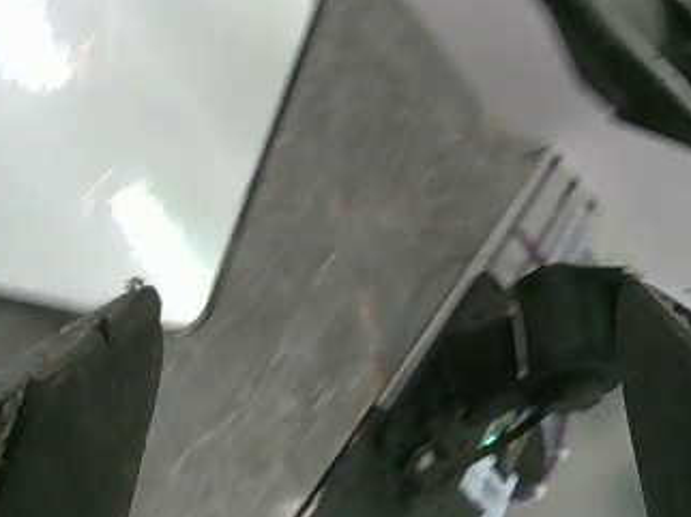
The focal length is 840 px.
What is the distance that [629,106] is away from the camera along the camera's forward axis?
259 millimetres

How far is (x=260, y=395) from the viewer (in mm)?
509

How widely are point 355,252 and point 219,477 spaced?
194 mm

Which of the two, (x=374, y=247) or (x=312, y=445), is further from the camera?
(x=374, y=247)

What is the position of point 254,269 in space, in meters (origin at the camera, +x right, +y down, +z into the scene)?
(-0.057, 0.006, 0.538)

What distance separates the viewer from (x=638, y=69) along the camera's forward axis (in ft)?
0.766

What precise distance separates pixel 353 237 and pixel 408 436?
144mm

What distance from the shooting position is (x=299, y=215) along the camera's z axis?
0.579m

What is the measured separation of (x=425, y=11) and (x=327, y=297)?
1.154ft

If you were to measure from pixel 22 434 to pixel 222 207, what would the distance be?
1.166 feet

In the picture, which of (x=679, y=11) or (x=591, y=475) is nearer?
(x=679, y=11)

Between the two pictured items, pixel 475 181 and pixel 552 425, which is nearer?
pixel 552 425

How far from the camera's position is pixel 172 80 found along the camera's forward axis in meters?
0.418

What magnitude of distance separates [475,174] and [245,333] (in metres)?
0.299

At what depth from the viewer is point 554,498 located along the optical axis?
2.118 feet

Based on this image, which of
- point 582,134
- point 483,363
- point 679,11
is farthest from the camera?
point 582,134

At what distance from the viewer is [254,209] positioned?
555 millimetres

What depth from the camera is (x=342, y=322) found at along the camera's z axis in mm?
571

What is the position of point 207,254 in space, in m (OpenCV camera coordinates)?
(-0.072, -0.003, 0.449)

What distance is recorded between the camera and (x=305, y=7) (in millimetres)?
443

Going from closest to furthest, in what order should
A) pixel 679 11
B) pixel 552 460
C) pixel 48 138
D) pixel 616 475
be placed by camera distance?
pixel 679 11
pixel 48 138
pixel 552 460
pixel 616 475

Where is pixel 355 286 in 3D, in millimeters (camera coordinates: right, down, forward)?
(7, 19, 590)

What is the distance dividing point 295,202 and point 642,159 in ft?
1.297
